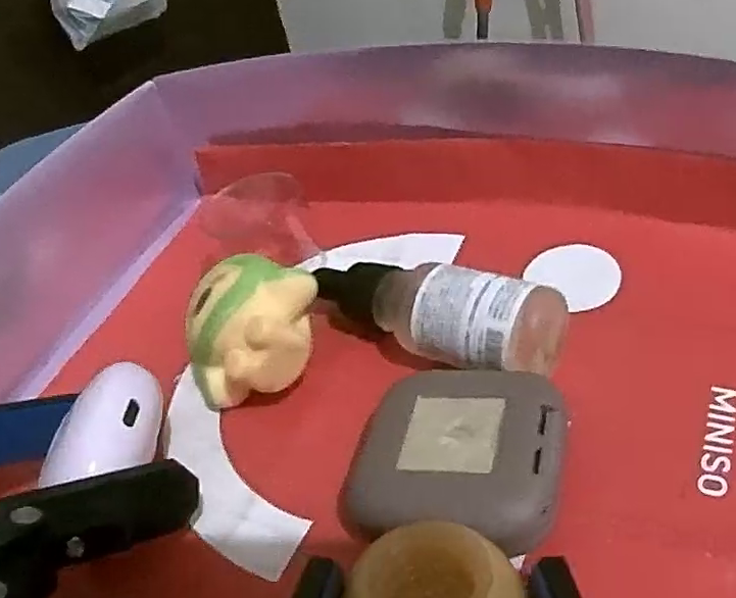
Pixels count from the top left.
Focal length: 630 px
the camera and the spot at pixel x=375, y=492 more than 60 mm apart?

Yes

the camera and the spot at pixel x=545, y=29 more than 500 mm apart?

Yes

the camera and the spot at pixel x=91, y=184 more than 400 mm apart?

No

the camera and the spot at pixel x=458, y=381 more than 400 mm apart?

No

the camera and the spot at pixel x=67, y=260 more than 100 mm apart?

Yes

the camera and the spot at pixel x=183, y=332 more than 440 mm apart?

No

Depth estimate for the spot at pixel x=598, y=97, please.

Around 192 mm

